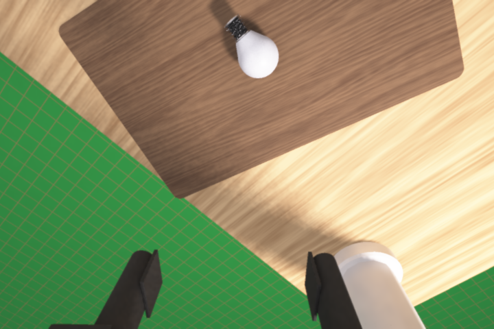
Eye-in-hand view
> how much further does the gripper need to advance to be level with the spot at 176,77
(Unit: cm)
Approx. 18.1 cm.
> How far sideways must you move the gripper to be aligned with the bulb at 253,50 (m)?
0.011 m right.
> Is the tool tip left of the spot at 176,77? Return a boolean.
False
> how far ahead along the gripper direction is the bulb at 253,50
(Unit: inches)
Approx. 5.7 in.
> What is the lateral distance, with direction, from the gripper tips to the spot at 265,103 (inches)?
1.0 in right.
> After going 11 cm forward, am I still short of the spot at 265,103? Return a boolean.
True
